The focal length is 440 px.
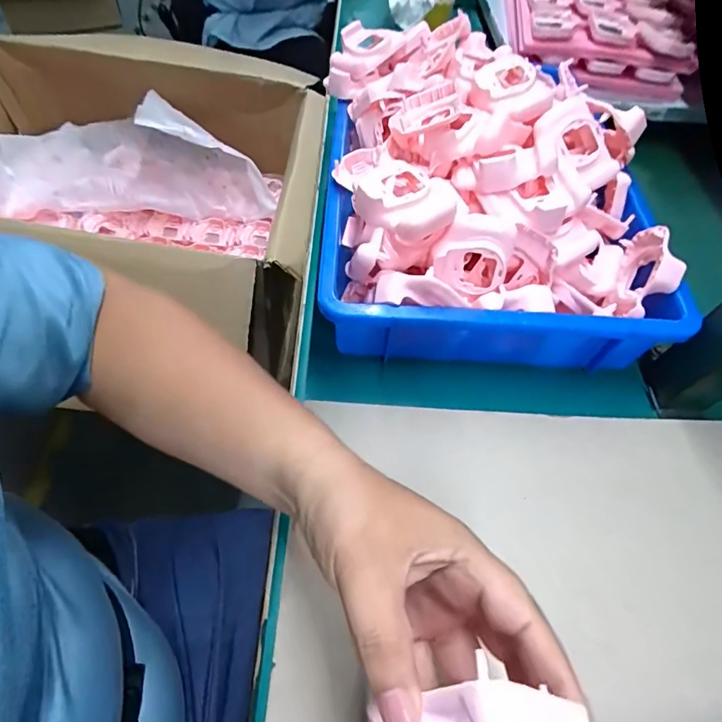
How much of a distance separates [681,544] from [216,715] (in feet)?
1.222

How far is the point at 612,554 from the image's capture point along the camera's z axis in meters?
0.310

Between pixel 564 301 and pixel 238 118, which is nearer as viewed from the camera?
pixel 564 301

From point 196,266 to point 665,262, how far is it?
426mm

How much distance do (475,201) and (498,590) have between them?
0.942 ft

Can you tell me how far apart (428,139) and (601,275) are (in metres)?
0.187

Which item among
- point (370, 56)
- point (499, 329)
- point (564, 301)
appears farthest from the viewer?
point (370, 56)

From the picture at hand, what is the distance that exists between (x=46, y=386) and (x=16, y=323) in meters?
0.038

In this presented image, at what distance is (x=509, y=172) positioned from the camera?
1.080ft

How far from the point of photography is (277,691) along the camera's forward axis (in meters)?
0.279

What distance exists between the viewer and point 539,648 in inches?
6.93

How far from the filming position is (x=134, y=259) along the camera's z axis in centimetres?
45.8

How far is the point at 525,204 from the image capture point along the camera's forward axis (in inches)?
12.95

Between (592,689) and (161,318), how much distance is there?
0.353 meters

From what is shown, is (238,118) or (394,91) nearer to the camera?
(394,91)

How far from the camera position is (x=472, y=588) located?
18.9 centimetres

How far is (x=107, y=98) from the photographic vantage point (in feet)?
2.643

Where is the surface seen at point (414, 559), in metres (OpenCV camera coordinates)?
(0.023, 0.086, 0.189)

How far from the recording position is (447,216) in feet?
1.034

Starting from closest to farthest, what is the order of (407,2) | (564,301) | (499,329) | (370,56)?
(499,329) → (564,301) → (370,56) → (407,2)

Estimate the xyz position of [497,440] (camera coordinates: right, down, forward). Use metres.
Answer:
(0.107, 0.062, 0.342)

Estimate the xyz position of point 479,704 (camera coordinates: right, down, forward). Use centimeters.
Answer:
(3.8, 11.0, 14.0)

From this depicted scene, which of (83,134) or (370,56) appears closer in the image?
(370,56)
